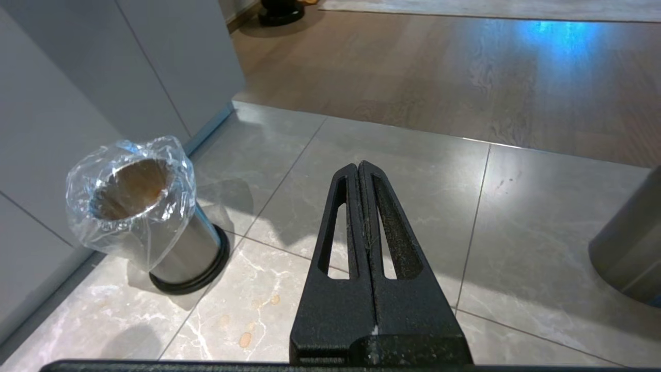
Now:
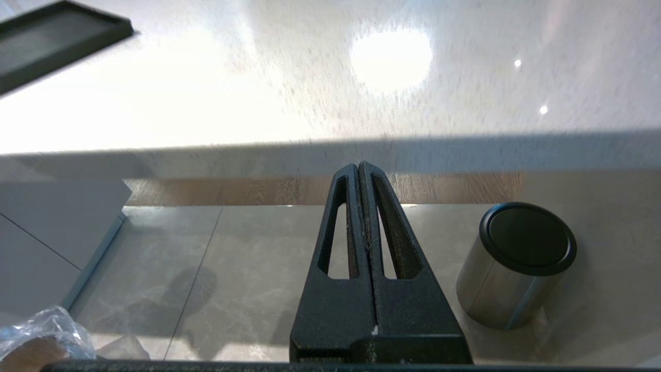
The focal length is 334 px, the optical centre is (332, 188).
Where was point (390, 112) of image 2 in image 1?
out of view
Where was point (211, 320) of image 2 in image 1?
[298, 210]
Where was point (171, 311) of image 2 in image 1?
[260, 194]
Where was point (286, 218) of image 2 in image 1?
[391, 137]
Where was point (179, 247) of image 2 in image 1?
[278, 142]
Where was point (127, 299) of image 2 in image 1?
[223, 176]
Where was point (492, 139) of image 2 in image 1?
out of view
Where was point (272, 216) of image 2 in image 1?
[377, 133]
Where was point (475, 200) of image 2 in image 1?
[630, 160]
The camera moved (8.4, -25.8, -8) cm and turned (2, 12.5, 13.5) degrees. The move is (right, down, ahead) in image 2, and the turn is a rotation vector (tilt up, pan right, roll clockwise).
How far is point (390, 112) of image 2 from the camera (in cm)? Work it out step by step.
Match in image 1: out of view, so can't triangulate
Depth by eye ≈ 27.6 cm
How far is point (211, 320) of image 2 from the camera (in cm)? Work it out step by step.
Match in image 1: (298, 210)
Lens distortion: small
With the camera's turn undone = (298, 210) rotated by (-2, -12.5, -13.5) degrees = (230, 240)
Disparity in y = 240 - 320 = -80 px
Pixels from centre = 240 - 188 = 52 px
Depth = (focal length · move down - pixels from centre · move ahead) / disparity = (334 · (-25.8) - 52 · (-8)) / (-80) = (-8617.2 - (-416)) / (-80) = -8201.2 / (-80) = 102.5 cm
